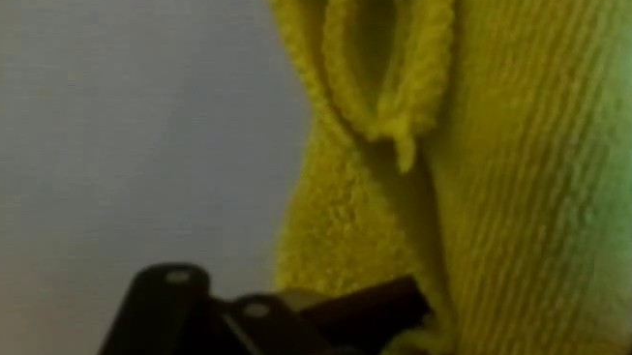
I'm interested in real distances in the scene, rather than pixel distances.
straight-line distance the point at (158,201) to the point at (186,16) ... 10.4 cm
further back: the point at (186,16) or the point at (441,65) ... the point at (186,16)
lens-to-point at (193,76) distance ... 35.6 cm
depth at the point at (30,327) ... 44.1 cm
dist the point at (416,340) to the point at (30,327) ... 39.3 cm
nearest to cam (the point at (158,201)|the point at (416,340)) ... the point at (416,340)
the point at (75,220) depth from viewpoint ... 40.2 cm
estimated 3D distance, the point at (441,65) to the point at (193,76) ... 24.9 cm
